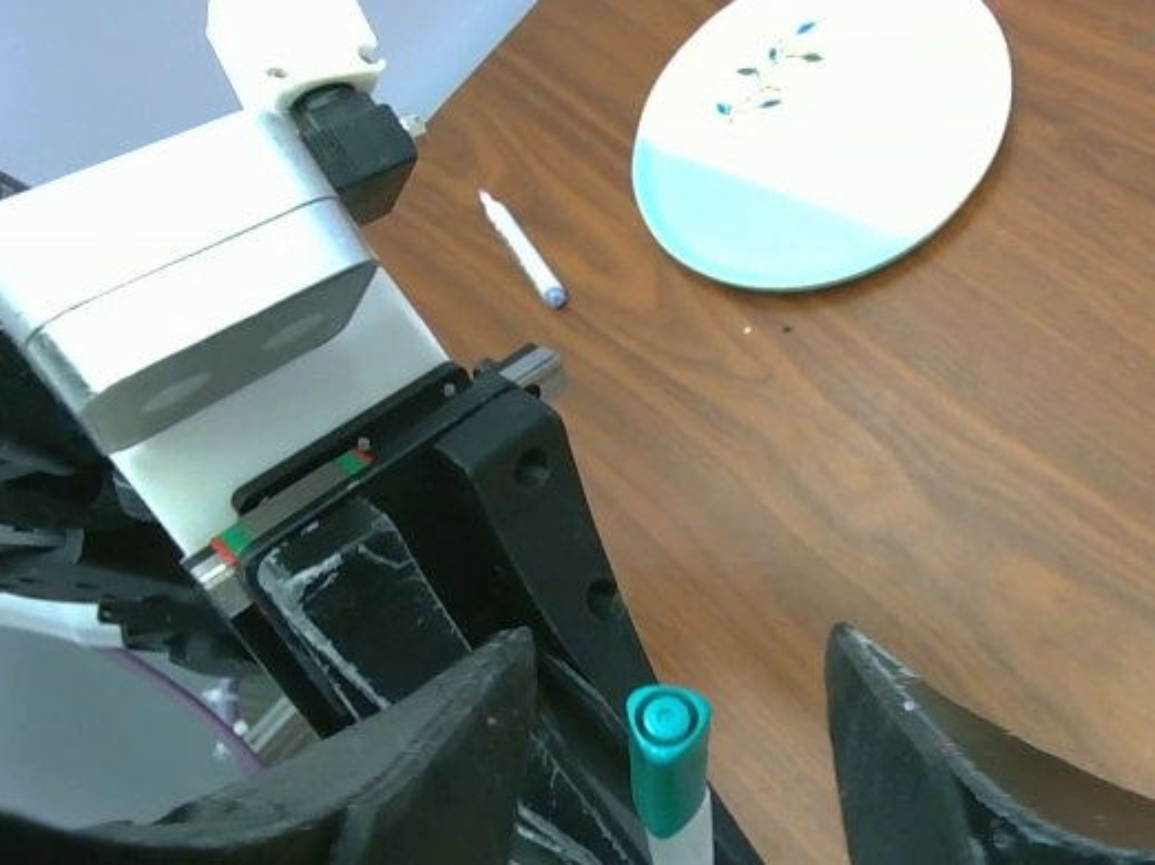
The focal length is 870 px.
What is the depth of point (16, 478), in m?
0.205
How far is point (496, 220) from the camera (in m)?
0.543
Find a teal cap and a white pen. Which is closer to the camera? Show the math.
Teal cap: pixel (669, 717), depth ≈ 12.6 cm
White pen: pixel (501, 217), depth ≈ 54.2 cm
Compare the depths: 12.6 < 54.2
Closer: teal cap
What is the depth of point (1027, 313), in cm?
41.6
